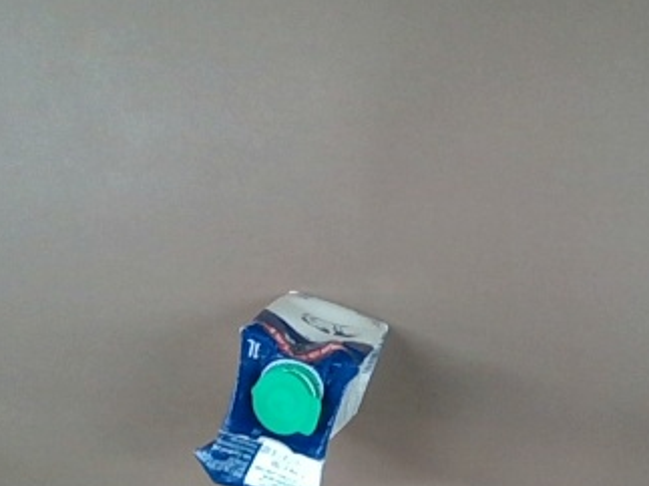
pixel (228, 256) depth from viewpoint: 0.56 metres
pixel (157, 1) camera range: 0.57 metres
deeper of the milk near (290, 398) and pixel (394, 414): pixel (394, 414)
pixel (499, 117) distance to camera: 0.53 metres
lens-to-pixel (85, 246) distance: 0.58 metres
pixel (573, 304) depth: 0.53 metres
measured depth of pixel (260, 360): 0.37 metres
